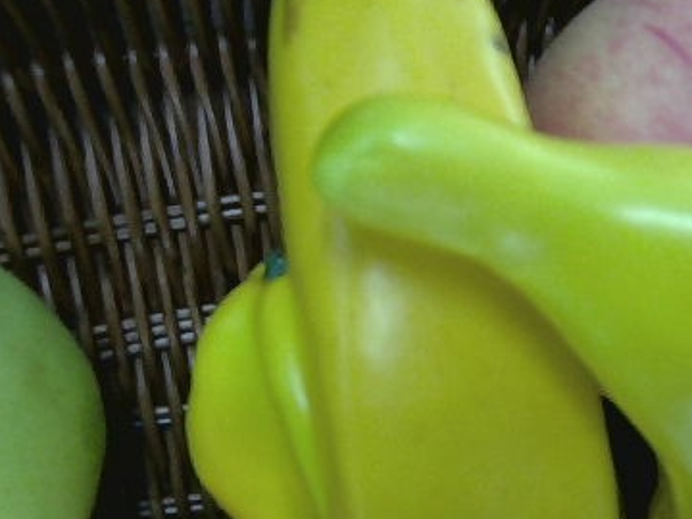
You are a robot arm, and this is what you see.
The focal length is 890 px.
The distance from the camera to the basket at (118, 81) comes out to 18 cm.
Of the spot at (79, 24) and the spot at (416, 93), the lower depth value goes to the spot at (416, 93).
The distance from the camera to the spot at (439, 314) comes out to 10 cm.
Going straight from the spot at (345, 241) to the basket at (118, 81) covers 9 cm.
